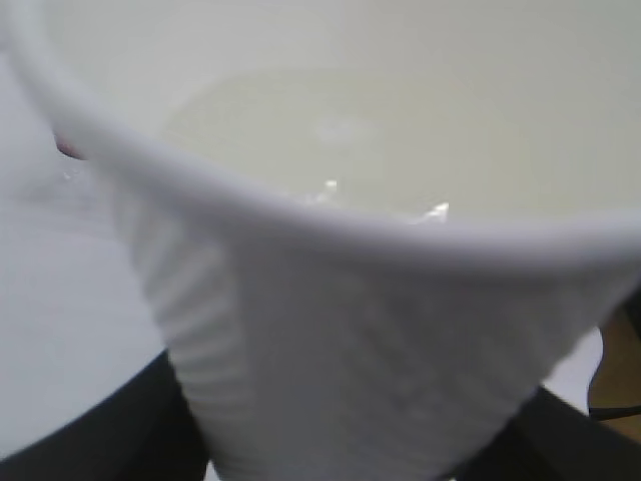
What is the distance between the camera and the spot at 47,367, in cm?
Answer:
24.7 cm
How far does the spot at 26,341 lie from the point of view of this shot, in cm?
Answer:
25.8 cm
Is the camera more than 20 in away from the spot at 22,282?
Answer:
no
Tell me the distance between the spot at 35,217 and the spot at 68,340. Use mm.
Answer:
111 mm
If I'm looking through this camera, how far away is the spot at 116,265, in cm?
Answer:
30.3 cm
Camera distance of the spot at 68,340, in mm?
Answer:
260 mm
